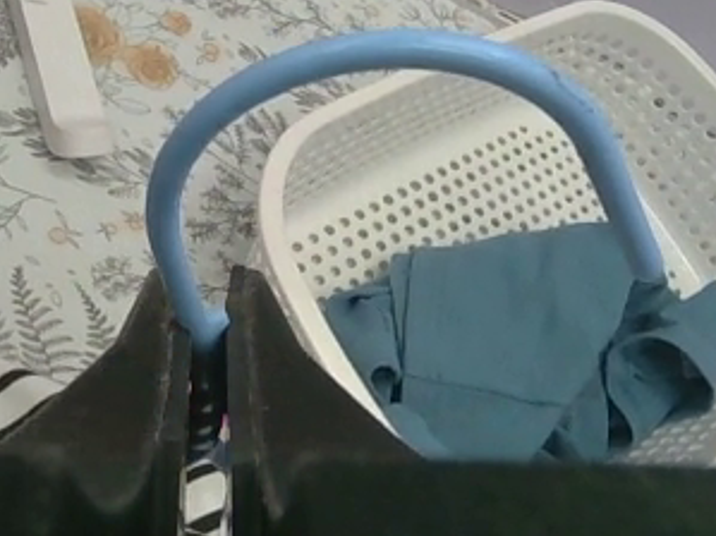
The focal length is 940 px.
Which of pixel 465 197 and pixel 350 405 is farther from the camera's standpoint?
pixel 465 197

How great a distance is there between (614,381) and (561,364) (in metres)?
0.065

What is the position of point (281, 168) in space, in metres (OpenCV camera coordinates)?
(-0.035, -0.045, 0.420)

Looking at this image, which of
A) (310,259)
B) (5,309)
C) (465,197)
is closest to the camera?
(5,309)

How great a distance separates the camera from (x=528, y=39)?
550mm

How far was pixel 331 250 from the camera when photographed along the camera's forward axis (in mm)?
523

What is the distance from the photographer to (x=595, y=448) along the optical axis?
1.698ft

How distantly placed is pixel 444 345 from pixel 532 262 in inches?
2.90

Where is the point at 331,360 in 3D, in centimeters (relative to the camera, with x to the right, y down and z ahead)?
(-1.2, 3.7, 39.3)

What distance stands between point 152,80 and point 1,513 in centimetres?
50.6

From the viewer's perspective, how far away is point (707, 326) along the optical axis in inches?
22.10

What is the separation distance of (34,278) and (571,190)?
0.352m

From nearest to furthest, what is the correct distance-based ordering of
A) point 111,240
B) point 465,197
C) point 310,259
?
1. point 111,240
2. point 310,259
3. point 465,197

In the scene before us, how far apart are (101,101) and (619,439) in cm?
32.6

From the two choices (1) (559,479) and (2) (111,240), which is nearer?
(1) (559,479)

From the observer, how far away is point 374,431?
0.088m

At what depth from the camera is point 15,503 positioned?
35 millimetres

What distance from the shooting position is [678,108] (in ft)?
2.050

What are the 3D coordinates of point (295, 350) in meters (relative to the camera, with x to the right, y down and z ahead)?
(-0.007, 0.009, 0.109)

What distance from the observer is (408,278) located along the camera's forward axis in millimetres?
494

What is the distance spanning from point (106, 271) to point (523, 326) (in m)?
0.207

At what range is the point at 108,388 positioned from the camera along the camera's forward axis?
93mm

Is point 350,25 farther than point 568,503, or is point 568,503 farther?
point 350,25
